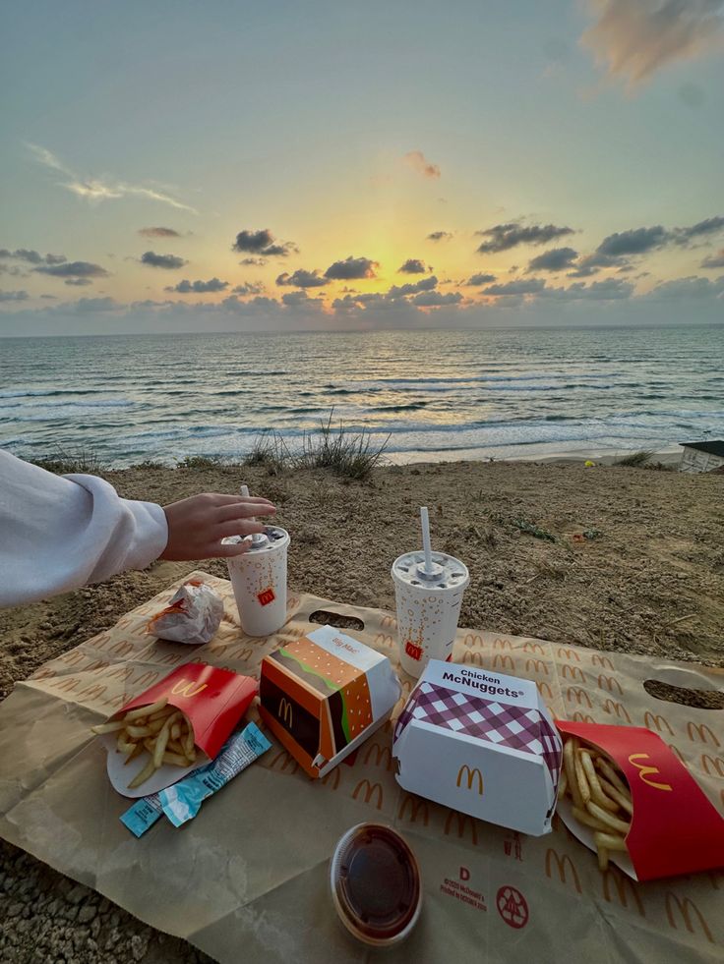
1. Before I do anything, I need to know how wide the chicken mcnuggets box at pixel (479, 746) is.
0.134 m
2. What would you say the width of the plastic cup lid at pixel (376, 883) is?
0.079 m
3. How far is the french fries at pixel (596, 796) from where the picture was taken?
0.364 m
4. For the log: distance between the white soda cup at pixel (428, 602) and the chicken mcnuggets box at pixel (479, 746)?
0.150 m
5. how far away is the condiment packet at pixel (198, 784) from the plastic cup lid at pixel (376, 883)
0.154 m
